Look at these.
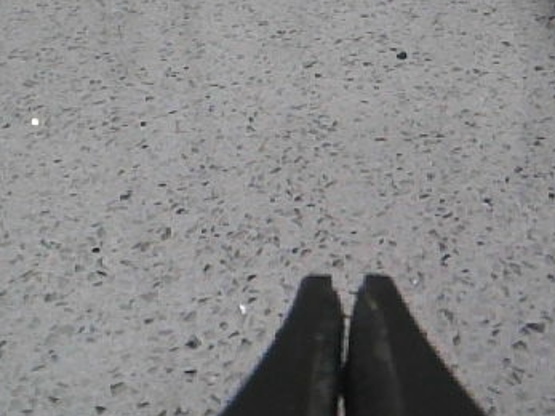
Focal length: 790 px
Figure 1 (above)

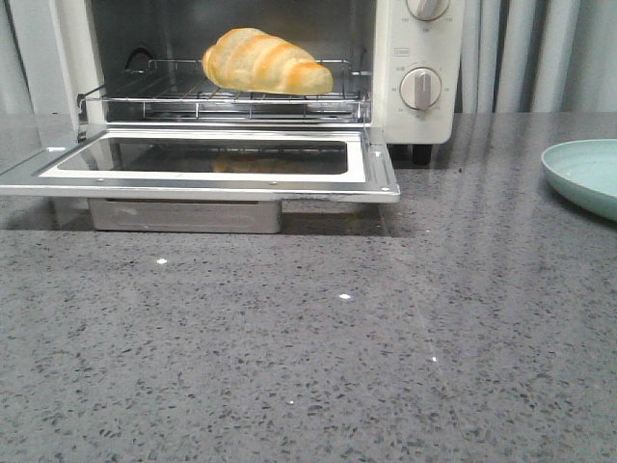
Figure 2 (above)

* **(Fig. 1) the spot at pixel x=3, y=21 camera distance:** 0.30m
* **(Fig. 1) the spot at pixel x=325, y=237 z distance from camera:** 0.20m
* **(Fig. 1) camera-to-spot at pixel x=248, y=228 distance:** 0.20m
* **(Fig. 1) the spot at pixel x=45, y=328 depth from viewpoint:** 0.18m
